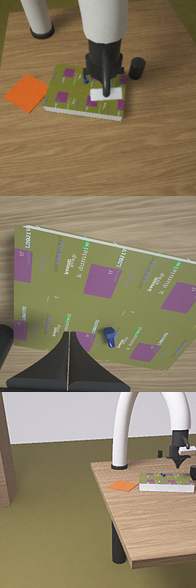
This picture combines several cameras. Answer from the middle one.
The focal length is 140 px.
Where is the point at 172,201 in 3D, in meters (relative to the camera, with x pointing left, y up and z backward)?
(-0.069, 0.089, -0.154)

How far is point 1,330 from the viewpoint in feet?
0.60

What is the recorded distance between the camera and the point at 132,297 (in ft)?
0.52

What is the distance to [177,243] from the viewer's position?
0.18m

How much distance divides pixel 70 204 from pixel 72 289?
0.279ft

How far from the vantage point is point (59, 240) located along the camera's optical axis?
0.392 ft

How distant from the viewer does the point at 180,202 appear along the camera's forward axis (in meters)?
0.15

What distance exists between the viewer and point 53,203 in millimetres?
134

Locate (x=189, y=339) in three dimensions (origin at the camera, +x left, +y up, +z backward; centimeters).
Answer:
(-10.7, -5.5, -20.1)

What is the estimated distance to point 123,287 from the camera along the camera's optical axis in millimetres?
152

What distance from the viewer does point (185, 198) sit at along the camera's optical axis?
155mm

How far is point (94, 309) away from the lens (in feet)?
0.53

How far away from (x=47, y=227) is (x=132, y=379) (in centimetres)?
30.5

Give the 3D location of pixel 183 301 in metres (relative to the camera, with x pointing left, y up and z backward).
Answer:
(-0.086, -0.008, -0.171)
